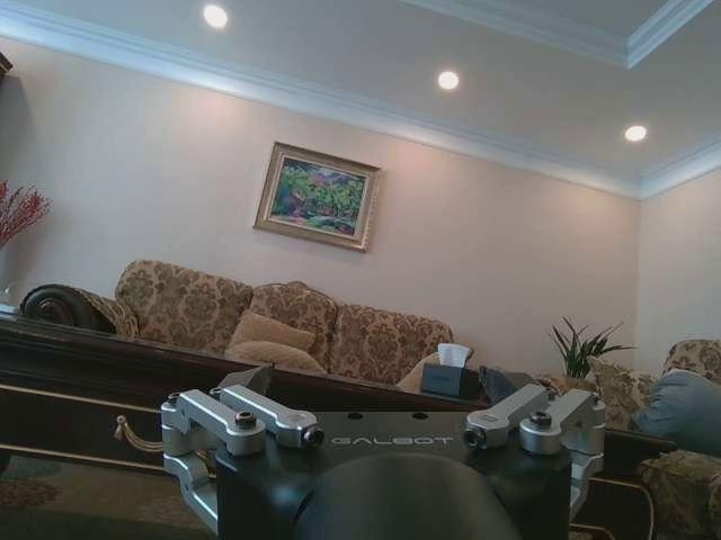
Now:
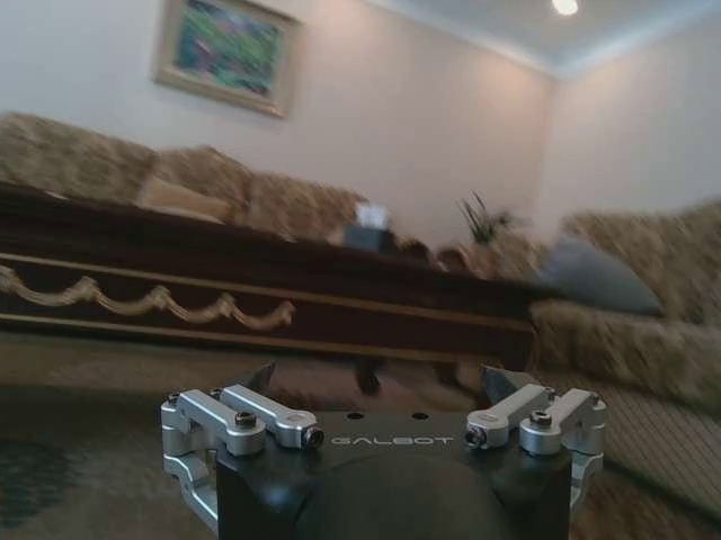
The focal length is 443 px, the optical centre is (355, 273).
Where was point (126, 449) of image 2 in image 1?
out of view
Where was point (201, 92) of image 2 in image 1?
[294, 234]
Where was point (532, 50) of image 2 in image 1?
[609, 176]
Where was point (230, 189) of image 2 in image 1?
[316, 320]
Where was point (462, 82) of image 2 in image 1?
[539, 210]
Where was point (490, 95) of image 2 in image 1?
[570, 220]
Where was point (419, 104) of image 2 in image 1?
[497, 233]
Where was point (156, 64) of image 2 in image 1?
[257, 214]
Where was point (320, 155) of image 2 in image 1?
[402, 286]
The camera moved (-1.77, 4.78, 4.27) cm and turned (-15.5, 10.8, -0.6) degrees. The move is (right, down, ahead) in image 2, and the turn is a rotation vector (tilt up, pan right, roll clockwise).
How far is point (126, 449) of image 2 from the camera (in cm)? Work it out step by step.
Match in image 1: out of view, so can't triangulate
Depth ≈ 93.6 cm
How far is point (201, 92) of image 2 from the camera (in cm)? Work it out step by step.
Match in image 1: (294, 234)
Lens distortion: small
With the camera's turn undone = (294, 234) rotated by (15.5, -10.8, 0.6) degrees = (199, 100)
Disparity in y = 100 − 92 = 8 px, too small to triangulate
Depth ≈ 264.6 cm
